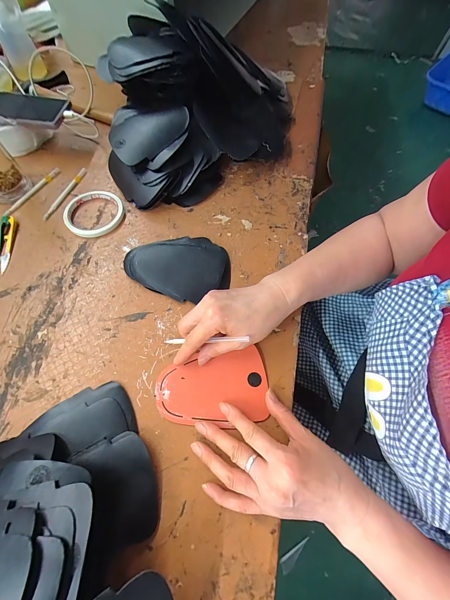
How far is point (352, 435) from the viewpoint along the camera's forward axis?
1.079 feet

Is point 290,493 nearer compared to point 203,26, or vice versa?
point 290,493

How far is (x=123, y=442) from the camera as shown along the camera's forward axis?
262mm

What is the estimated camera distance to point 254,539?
0.241 metres

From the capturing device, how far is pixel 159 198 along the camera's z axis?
40.1cm

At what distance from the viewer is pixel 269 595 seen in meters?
0.224

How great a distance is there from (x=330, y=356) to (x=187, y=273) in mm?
271

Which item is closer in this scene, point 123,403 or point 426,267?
point 426,267

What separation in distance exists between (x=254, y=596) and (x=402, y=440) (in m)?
0.201

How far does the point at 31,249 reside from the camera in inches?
14.81

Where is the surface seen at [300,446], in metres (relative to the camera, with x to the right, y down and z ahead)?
(0.076, 0.149, 0.248)

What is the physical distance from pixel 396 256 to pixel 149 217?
0.372m

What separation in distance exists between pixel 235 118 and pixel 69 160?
1.034ft

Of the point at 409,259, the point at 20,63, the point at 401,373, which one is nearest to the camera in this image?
the point at 401,373

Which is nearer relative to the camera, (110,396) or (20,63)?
(110,396)

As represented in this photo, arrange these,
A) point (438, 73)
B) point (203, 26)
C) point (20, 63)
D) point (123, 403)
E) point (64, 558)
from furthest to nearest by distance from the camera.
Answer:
point (438, 73)
point (20, 63)
point (203, 26)
point (123, 403)
point (64, 558)

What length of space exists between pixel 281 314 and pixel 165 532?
0.252 meters

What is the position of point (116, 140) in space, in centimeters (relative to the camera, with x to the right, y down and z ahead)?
(-17.4, -25.5, 39.8)

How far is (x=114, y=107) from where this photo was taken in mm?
533

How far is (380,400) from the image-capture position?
0.809 feet

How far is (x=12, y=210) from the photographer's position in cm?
40.2

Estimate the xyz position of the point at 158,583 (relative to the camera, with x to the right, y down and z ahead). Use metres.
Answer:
(-0.052, 0.222, 0.186)

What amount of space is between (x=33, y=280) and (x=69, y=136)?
1.042 ft
